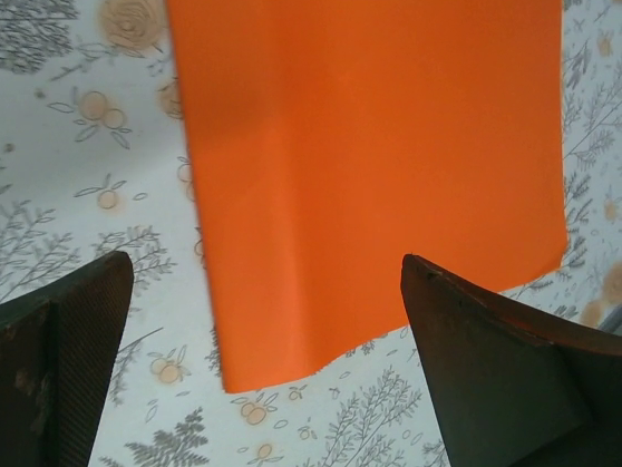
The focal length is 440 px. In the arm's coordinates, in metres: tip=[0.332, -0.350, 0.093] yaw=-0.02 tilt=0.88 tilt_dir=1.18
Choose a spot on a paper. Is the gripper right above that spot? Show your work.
Paper: pixel (355, 128)
Spot straight below the gripper: (204, 235)
Offset right in the picture ~ 0.088 m
Offset up in the picture ~ 0.057 m
Picture right, in the arm's axes = (cos(yaw), sin(yaw)) = (cos(-0.02), sin(-0.02)) = (1.000, -0.020)
Picture up, in the arm's axes = (-sin(yaw), cos(yaw)) = (0.020, 1.000)
Move = offset right * picture right + offset up * picture up = 0.088 * (1.000, -0.020) + 0.057 * (0.020, 1.000) = (0.089, 0.055) m
Target = tip + move = (0.332, -0.350) + (0.089, 0.055) = (0.421, -0.295) m
Length of the move = sqrt(0.089**2 + 0.055**2) = 0.105 m
Lined up (within 0.02 m)? 0.105 >= 0.02, so no
